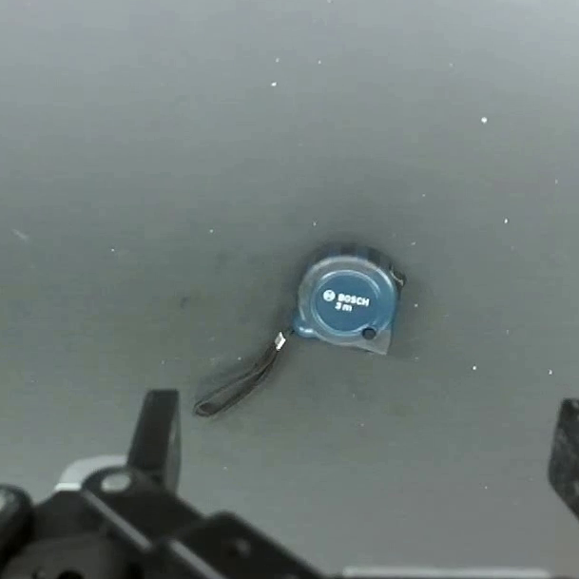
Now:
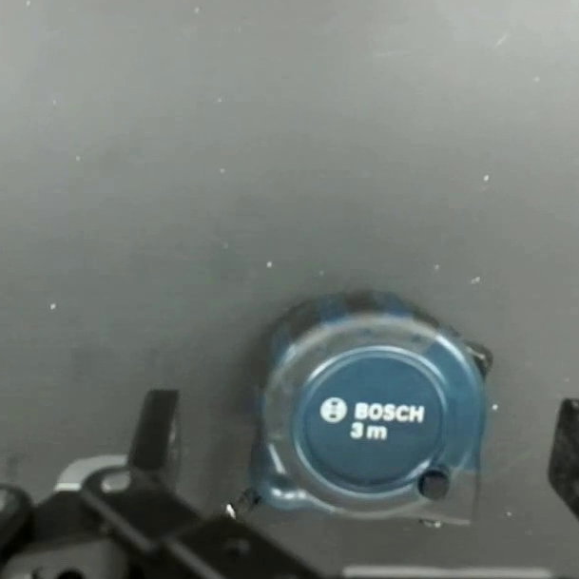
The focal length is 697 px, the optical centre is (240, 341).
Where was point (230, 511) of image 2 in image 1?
[281, 336]
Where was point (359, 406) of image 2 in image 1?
[340, 295]
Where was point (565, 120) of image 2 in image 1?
[464, 170]
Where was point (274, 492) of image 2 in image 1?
[300, 328]
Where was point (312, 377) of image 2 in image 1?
[321, 280]
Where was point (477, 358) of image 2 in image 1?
[397, 281]
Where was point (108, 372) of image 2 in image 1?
[232, 265]
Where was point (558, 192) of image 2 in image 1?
[458, 205]
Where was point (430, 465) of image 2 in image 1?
[369, 325]
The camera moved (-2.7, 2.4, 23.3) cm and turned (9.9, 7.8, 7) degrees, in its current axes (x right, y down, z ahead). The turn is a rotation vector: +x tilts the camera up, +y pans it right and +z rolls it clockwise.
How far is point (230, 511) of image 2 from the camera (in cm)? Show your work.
Match in image 1: (281, 336)
Lens distortion: small
Corrected for the turn = (281, 336) rotated by (-9.9, -7.8, -7) degrees = (192, 458)
Parallax in y = 458 - 511 = -53 px
Pixels from centre = 458 - 341 = 117 px
Depth = (focal length * move down - pixels from centre * move ahead) / parallax = (697 * 2.4 - 117 * 23.3) / (-53) = (1672.8 - 2726.1) / (-53) = -1053.3 / (-53) = 19.9 cm
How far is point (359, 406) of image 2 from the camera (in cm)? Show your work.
Match in image 1: (340, 295)
Lens distortion: small
Corrected for the turn = (340, 295) rotated by (-9.9, -7.8, -7) degrees = (246, 410)
Parallax in x = 246 - 359 = -113 px
Pixels from centre = 246 - 240 = 6 px
Depth = (focal length * move right - pixels from centre * move ahead) / parallax = (697 * (-2.7) - 6 * 23.3) / (-113) = (-1881.9 - 139.8) / (-113) = -2021.7 / (-113) = 17.9 cm
